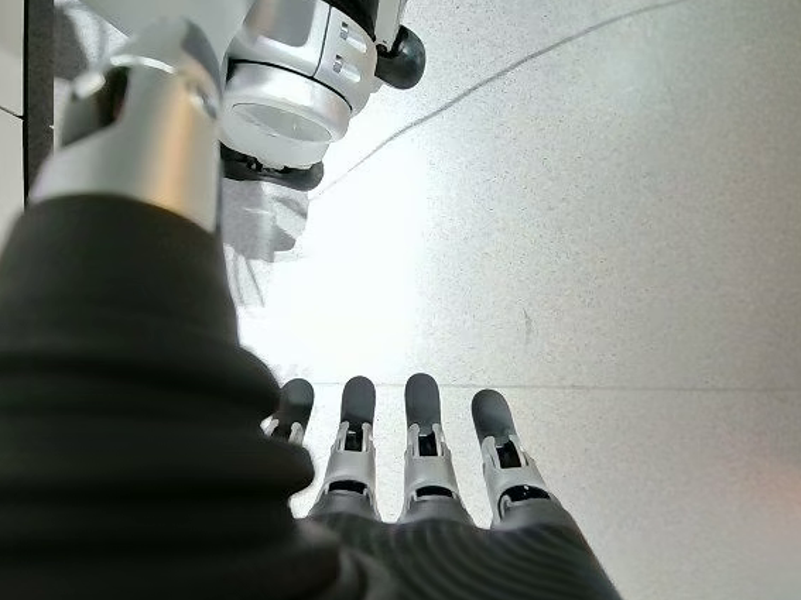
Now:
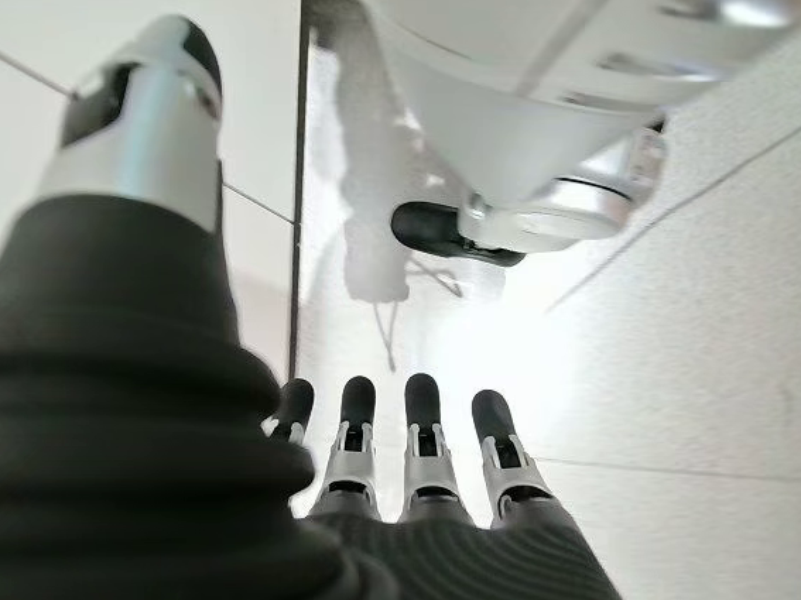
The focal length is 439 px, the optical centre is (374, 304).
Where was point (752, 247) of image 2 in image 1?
[510, 191]
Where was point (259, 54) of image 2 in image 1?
out of view
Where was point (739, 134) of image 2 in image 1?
[508, 84]
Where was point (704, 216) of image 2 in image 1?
[476, 160]
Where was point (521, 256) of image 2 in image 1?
[313, 185]
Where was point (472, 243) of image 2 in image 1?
[260, 166]
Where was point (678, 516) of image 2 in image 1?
[444, 423]
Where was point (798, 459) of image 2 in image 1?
[533, 370]
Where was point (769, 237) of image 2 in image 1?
[523, 183]
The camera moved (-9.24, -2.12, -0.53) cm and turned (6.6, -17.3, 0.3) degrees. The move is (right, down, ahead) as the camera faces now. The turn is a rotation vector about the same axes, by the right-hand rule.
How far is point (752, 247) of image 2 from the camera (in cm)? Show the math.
Same point in image 1: (510, 191)
Lens distortion: too large to triangulate
Depth ≈ 55.2 cm
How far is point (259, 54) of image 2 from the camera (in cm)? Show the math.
Same point in image 1: out of view, so can't triangulate
Depth ≈ 45.3 cm
